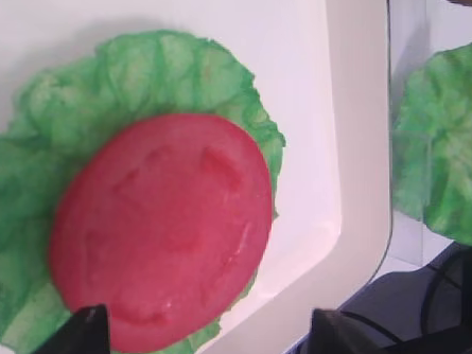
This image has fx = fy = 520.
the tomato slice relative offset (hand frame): left by 1.4 cm, up by 0.4 cm, forward by 4.7 cm
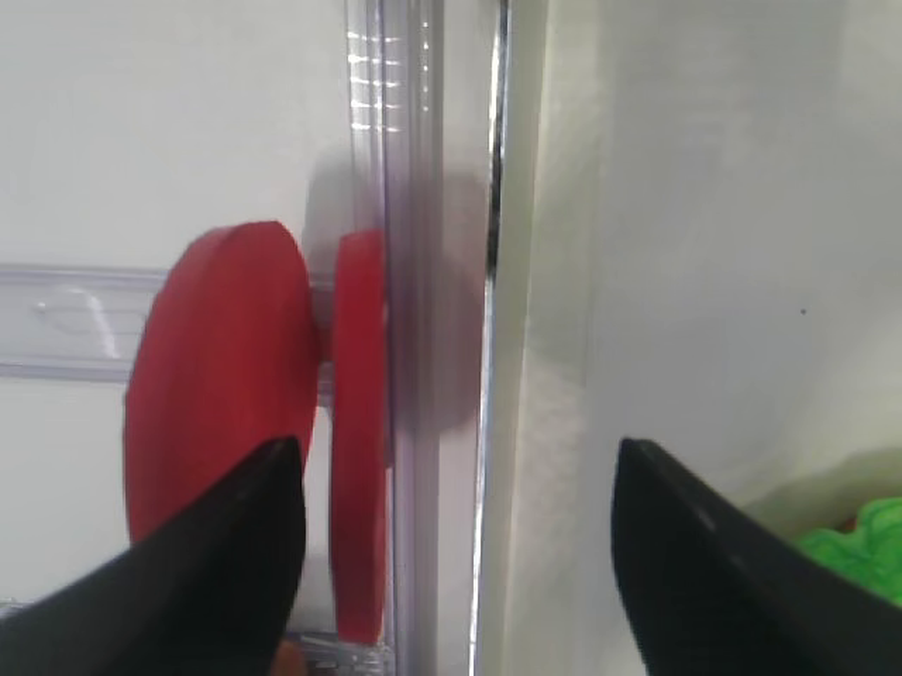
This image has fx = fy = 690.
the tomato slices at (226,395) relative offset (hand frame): left by 4.2 cm, up by 1.0 cm, forward by 0.8 cm
